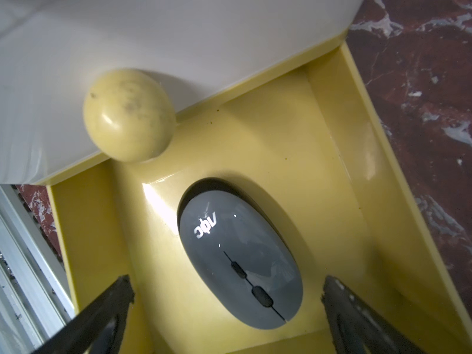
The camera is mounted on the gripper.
1. How far do the fingertips need to slide left or right to match up with the dark grey mouse @ (239, 263)?
I'd say 0.8 centimetres to the right.
